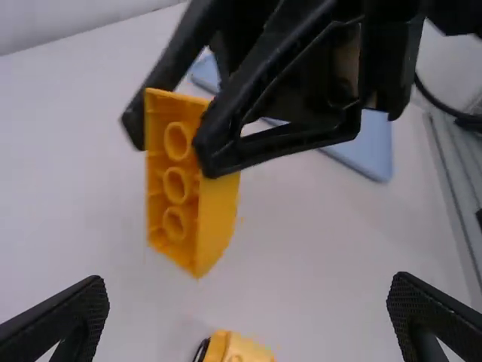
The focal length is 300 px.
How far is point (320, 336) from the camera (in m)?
0.269
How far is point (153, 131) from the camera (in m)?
0.099
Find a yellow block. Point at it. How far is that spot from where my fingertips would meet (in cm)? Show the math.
Where the fingertips would meet: at (248, 290), depth ≈ 9.5 cm
Yellow block: at (219, 219), depth ≈ 9.5 cm
Forward = object depth - fingertip depth = 9.5 - 9.5 = 0.0 cm
Right of the fingertips ≈ -0.9 cm
Down from the fingertips ≈ -2.3 cm
Straight-line distance = sqrt(forward^2 + right^2 + down^2) = sqrt(0.0^2 + (-0.9)^2 + (-2.3)^2) = 2.5 cm
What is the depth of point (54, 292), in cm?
21.8
